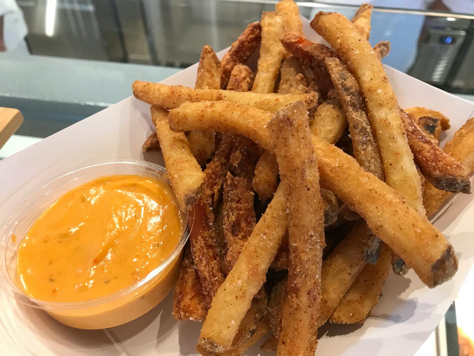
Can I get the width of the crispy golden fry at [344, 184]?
1.0cm.
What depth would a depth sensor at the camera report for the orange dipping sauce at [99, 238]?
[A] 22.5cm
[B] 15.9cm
[B]
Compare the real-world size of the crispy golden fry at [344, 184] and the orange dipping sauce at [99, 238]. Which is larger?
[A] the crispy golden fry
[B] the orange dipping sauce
[A]
